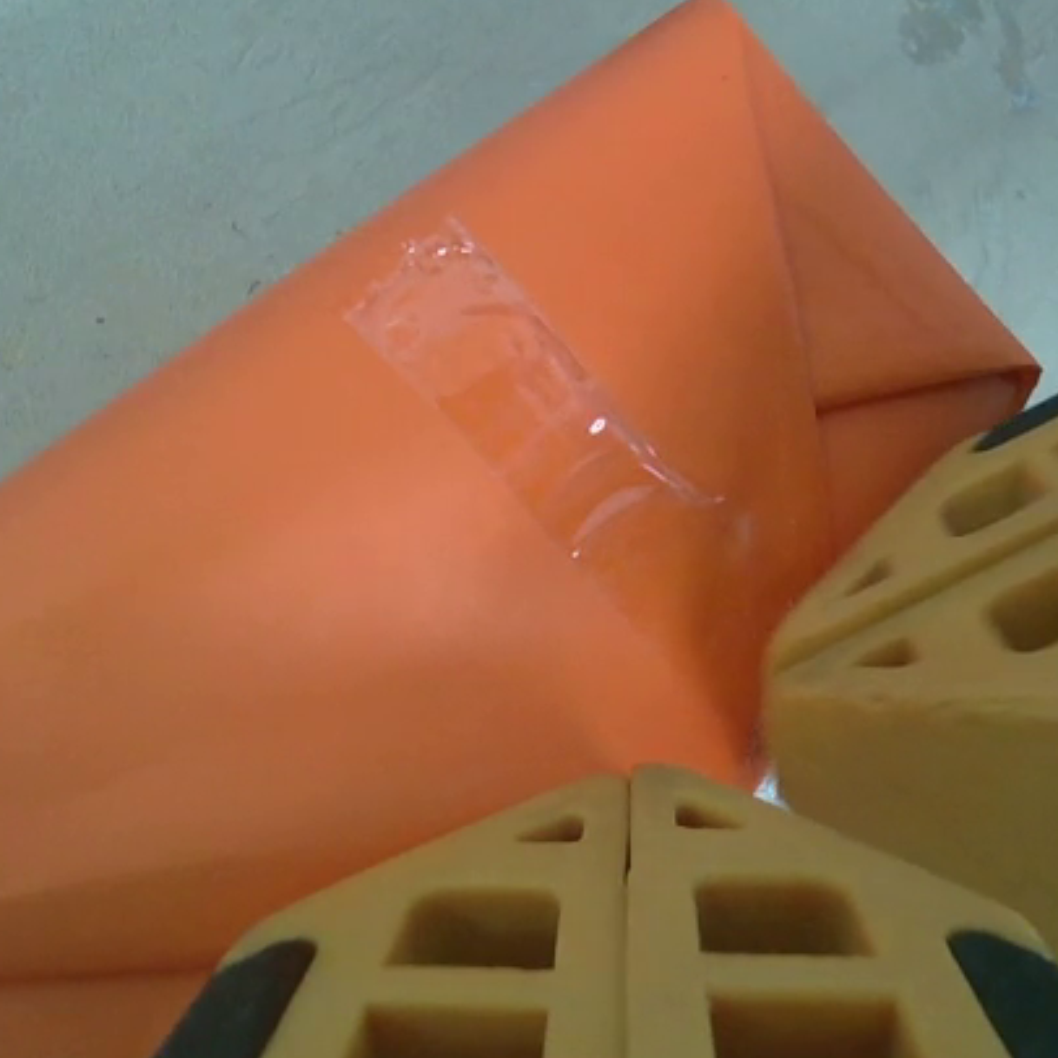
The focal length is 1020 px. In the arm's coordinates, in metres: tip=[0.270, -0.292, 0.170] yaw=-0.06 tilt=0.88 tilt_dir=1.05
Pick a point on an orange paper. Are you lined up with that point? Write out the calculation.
Orange paper: pixel (452, 540)
Going straight down, the gripper lands at: (292, 784)
Gap right in the picture ≈ -0.019 m, ignoring height (the point only appears right of the landing spot because of the viewpoint)
Gap up in the picture ≈ 0.024 m
Picture right, in the arm's axes = (cos(yaw), sin(yaw)) = (cos(-0.06), sin(-0.06)) = (0.998, -0.060)
Picture up, in the arm's axes = (-sin(yaw), cos(yaw)) = (0.060, 0.998)
Move = gap right * picture right + gap up * picture up = -0.019 * (0.998, -0.060) + 0.024 * (0.060, 0.998) = (-0.018, 0.025) m
New position = tip + move = (0.270, -0.292) + (-0.018, 0.025) = (0.252, -0.267) m
Length of the move = sqrt((-0.018)^2 + 0.025^2) = 0.031 m
Lined up (within 0.02 m)? 0.031 >= 0.02, so no
